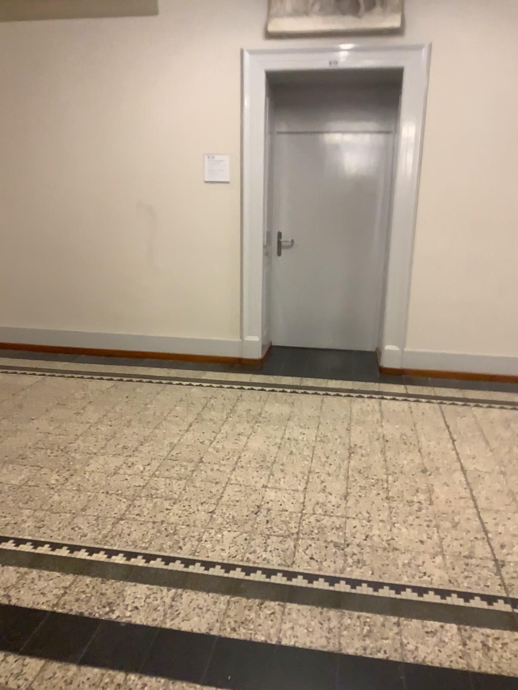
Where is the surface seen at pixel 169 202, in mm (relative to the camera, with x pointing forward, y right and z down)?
(4770, -736, -1133)

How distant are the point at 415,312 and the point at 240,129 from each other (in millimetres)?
2036

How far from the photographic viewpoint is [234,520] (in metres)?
2.56

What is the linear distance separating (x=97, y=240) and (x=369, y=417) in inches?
110

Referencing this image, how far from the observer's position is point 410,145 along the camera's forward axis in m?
4.34

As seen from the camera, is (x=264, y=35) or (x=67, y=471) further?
(x=264, y=35)

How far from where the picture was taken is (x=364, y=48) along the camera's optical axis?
4184 mm

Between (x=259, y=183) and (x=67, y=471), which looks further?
(x=259, y=183)

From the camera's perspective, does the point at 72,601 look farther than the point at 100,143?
No

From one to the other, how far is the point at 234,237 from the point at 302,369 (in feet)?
4.08

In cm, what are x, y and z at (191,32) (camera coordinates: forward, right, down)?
(444, -52, -238)

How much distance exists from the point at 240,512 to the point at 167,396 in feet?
5.38

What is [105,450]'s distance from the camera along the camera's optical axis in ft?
10.6

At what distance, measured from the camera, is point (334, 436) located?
348cm

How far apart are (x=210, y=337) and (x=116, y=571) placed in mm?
2932

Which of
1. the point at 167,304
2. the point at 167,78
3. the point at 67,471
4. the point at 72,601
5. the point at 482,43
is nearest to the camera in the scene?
the point at 72,601

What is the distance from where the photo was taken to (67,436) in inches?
134

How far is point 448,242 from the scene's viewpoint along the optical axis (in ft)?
14.7

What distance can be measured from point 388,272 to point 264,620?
3265 mm

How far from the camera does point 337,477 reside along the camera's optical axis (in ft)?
9.75

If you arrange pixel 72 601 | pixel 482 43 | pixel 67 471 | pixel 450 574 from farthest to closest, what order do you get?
pixel 482 43 → pixel 67 471 → pixel 450 574 → pixel 72 601

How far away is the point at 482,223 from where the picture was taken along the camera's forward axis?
4.38 meters

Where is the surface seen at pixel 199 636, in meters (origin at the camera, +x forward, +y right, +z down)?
(1.88, -0.19, 0.99)
